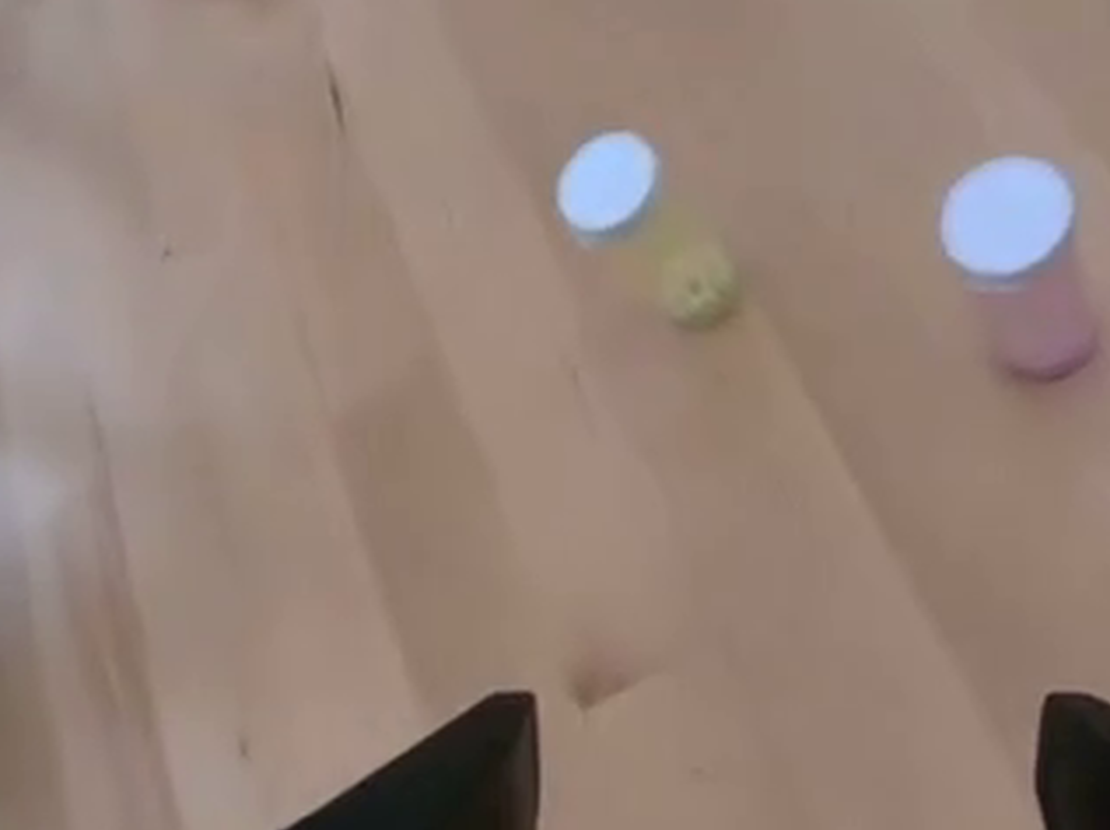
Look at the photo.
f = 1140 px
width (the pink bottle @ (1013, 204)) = 2.2 centimetres
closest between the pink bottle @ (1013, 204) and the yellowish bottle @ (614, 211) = The pink bottle
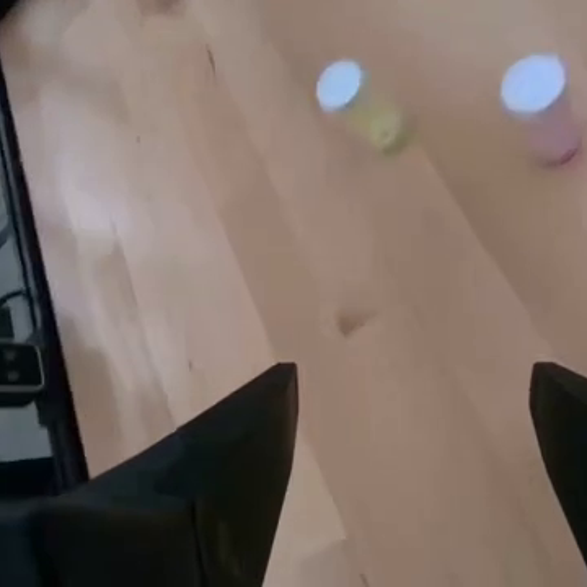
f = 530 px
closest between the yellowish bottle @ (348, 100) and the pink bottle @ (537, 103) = The pink bottle
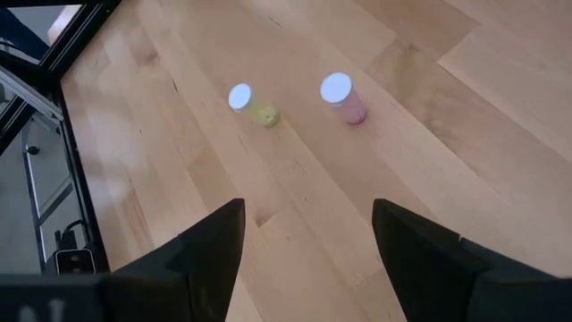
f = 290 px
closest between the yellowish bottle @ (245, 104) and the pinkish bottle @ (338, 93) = The pinkish bottle
